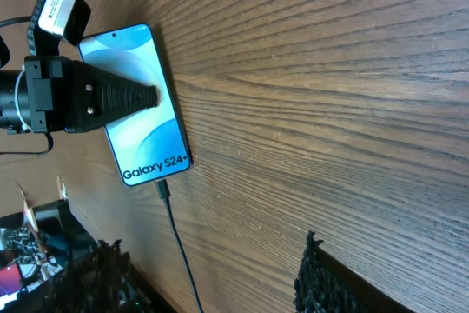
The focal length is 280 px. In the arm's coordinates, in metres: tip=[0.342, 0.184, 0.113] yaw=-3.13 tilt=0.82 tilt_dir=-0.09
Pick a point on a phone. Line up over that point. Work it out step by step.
Phone: pixel (147, 138)
Where the gripper would land: (360, 164)
Gap right in the image ≈ -0.196 m
Gap up in the image ≈ -0.021 m, ignoring height (the point only appears above the landing spot because of the viewpoint)
Image right, in the arm's axes = (cos(yaw), sin(yaw)) = (cos(-3.13), sin(-3.13)) = (-1.000, -0.012)
Image up, in the arm's axes = (-sin(yaw), cos(yaw)) = (0.012, -1.000)
Move = gap right · image right + gap up · image up = -0.196 · (-1.000, -0.012) + (-0.021) · (0.012, -1.000) = (0.196, 0.023) m
New position = tip + move = (0.342, 0.184) + (0.196, 0.023) = (0.538, 0.207) m
Length of the move = √(0.196² + 0.023²) = 0.197 m
Lined up before moving (within 0.02 m)? 0.197 ≥ 0.02, so no
